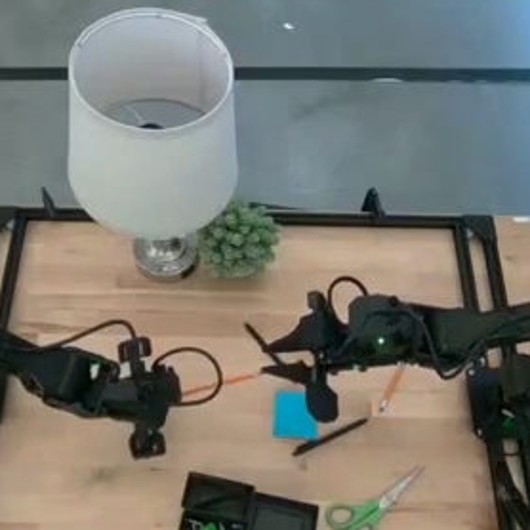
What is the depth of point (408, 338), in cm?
77.5
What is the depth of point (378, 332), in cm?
73.5
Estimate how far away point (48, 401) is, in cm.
76.7
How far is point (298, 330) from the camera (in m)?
0.869
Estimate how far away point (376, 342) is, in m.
0.757
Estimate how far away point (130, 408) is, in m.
0.781
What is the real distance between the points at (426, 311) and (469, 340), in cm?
7.3
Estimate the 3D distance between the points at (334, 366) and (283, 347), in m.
0.091
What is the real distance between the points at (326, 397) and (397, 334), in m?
0.128
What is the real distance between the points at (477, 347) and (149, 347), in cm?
46.6
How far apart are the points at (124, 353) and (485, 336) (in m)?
0.514
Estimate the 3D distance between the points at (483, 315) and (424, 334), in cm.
7.6
